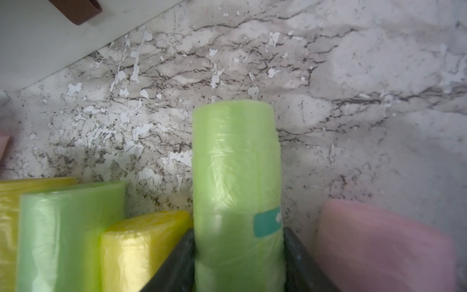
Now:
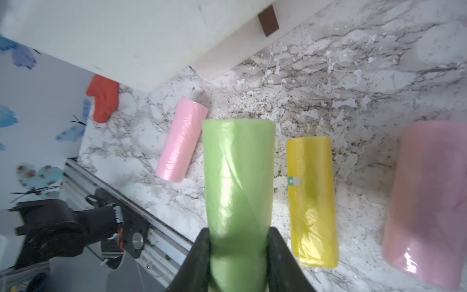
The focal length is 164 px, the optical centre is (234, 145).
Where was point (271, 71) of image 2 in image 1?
[126, 74]
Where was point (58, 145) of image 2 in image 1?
out of view
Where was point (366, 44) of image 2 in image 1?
[266, 47]
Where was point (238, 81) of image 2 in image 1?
[71, 87]
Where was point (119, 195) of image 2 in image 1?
out of view
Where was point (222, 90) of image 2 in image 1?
[42, 100]
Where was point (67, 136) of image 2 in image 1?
out of view
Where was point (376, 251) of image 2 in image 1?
out of view
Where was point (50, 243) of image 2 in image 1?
moved
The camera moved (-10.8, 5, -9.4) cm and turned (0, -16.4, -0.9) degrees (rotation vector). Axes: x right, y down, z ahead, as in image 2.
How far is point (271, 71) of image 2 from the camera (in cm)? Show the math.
Match in image 1: (126, 74)
Lens distortion: small, but non-square pixels can throw off triangulation
Depth by eye ≈ 25.7 cm
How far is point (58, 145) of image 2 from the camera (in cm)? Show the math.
Match in image 1: out of view, so can't triangulate
Depth by eye ≈ 48.0 cm
